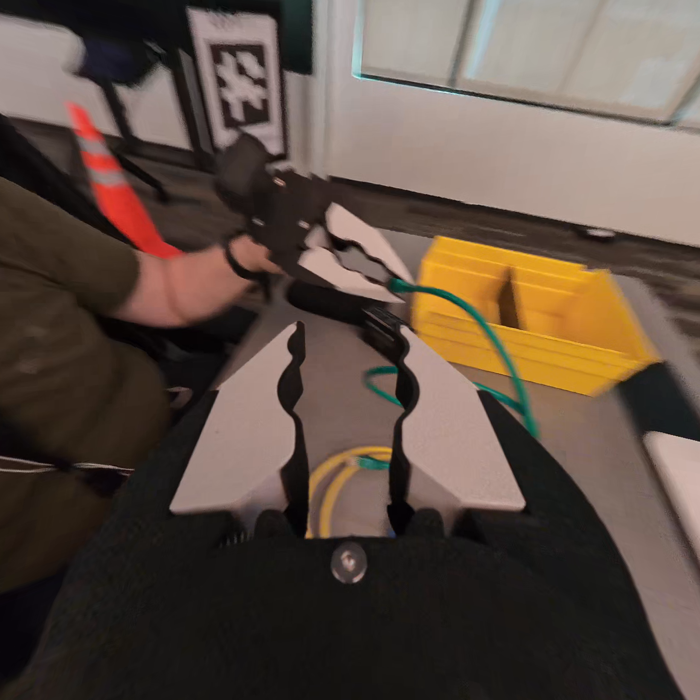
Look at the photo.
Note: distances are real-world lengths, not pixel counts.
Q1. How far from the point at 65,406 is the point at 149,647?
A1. 416 millimeters.

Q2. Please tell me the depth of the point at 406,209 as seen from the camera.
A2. 2559 millimeters.

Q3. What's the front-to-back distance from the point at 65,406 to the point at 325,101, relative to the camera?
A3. 1939 millimeters.

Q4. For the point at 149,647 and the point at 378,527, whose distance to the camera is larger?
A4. The point at 378,527.

